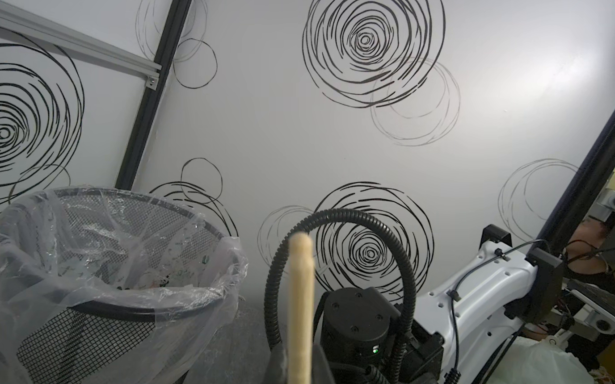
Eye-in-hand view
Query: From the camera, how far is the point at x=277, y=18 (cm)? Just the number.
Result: 71.7
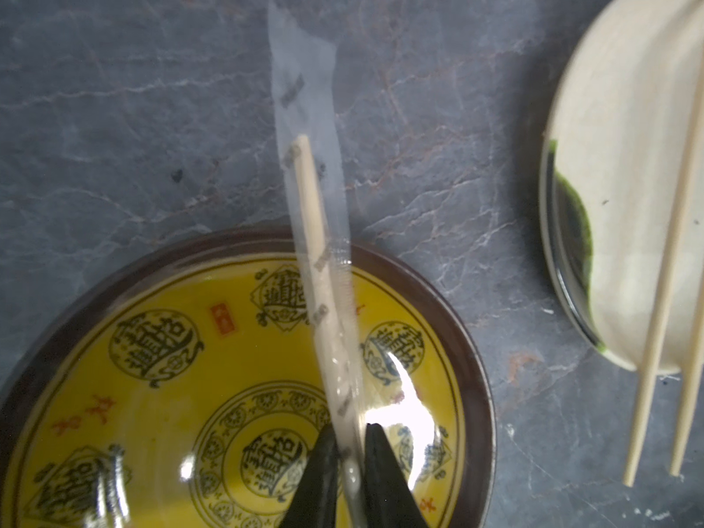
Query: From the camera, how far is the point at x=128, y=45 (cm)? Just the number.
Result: 8.7
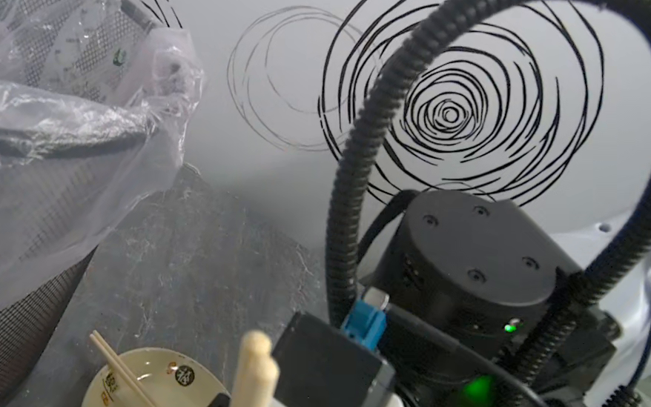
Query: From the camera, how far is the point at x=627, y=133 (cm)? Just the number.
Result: 69.9
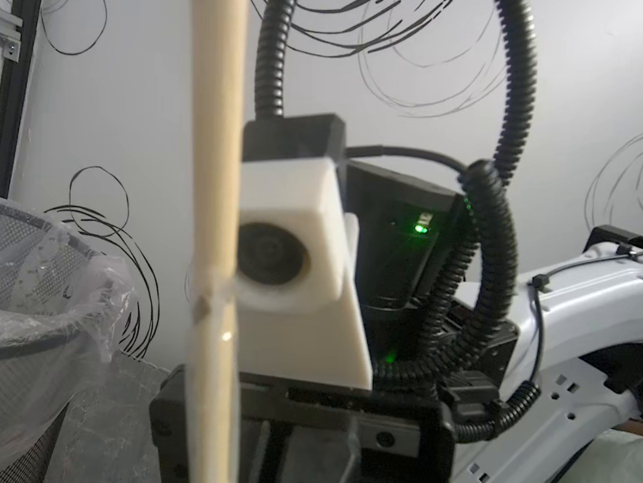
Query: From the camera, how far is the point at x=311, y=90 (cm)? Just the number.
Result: 66.0
